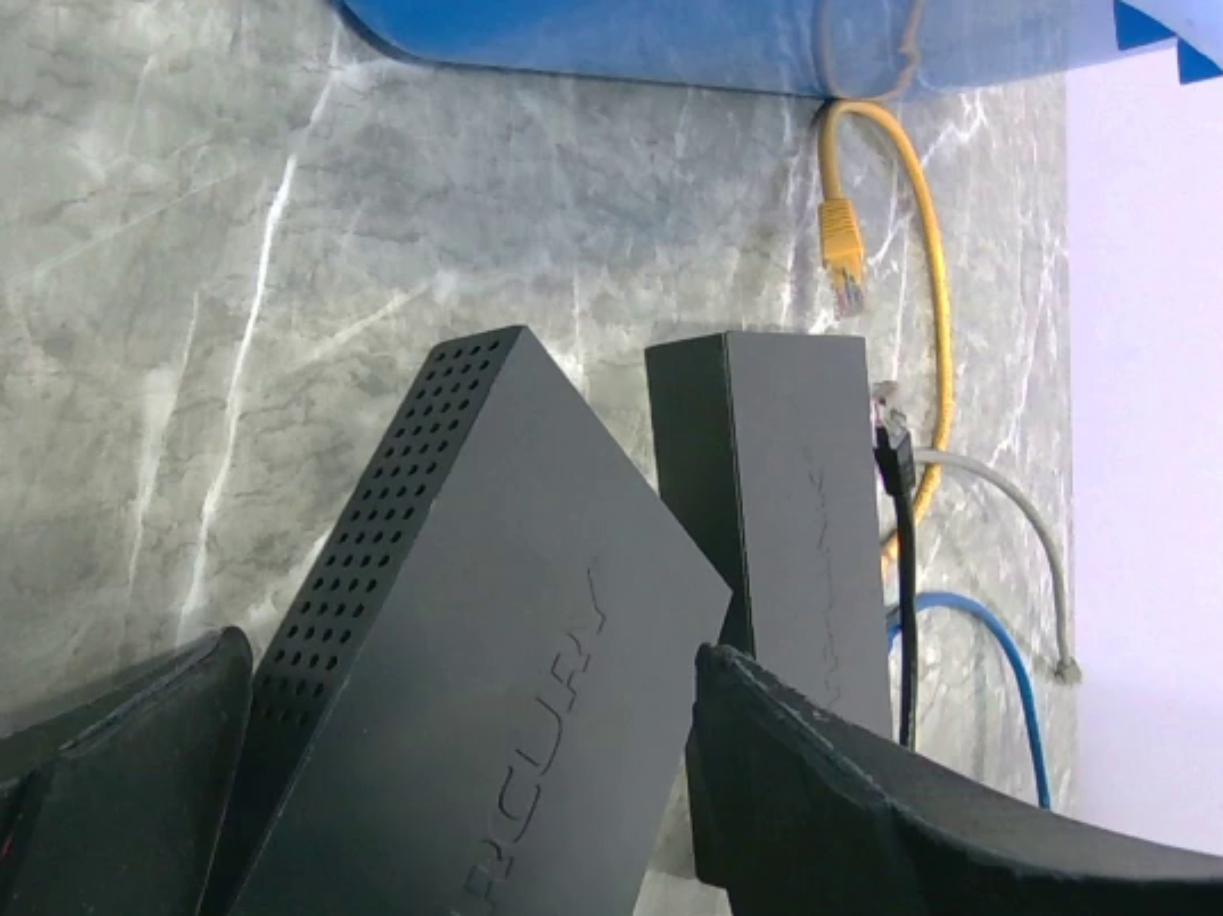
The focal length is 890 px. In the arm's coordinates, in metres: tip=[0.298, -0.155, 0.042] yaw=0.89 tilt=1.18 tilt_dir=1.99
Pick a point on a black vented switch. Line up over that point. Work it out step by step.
Black vented switch: pixel (472, 696)
Going straight down, the gripper lands at: (437, 657)
Offset right in the picture ≈ 0.008 m
Offset up in the picture ≈ -0.007 m
Picture right, in the arm's axes = (cos(yaw), sin(yaw)) = (cos(0.89), sin(0.89)) = (0.629, 0.777)
Picture up, in the arm's axes = (-sin(yaw), cos(yaw)) = (-0.777, 0.629)
Move = offset right × picture right + offset up × picture up = 0.008 × (0.629, 0.777) + (-0.007) × (-0.777, 0.629) = (0.010, 0.002) m
Goal = tip + move = (0.298, -0.155) + (0.010, 0.002) = (0.308, -0.153) m
Distance to move = √(0.010² + 0.002²) = 0.010 m
Lined up before moving (within 0.02 m)? 0.010 < 0.02, so yes
